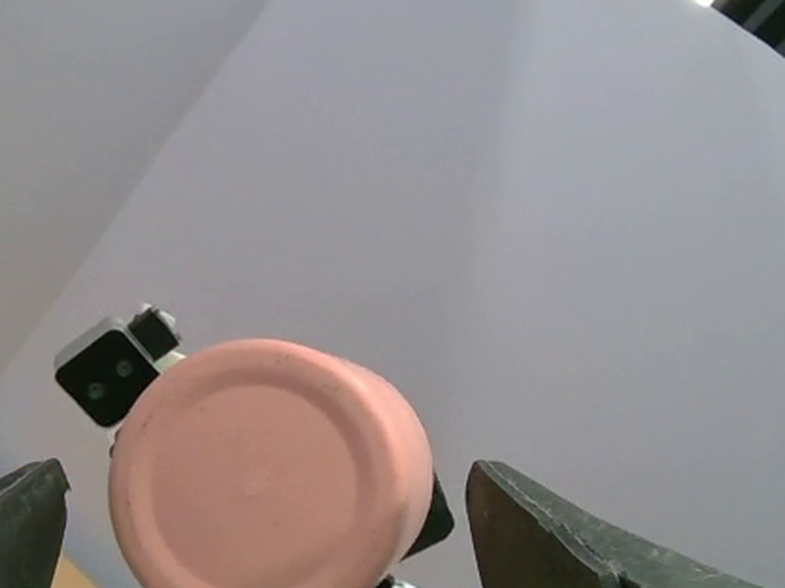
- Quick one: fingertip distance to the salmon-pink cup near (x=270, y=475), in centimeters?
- About 0.3 centimeters from the salmon-pink cup near (x=270, y=475).
